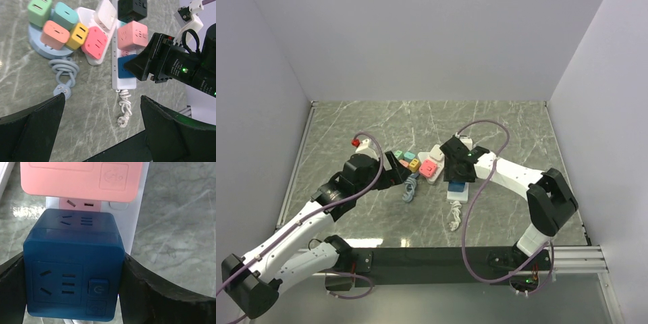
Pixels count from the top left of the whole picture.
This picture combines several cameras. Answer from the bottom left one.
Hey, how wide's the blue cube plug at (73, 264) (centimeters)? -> 6
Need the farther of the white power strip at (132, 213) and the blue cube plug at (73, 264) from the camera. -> white power strip
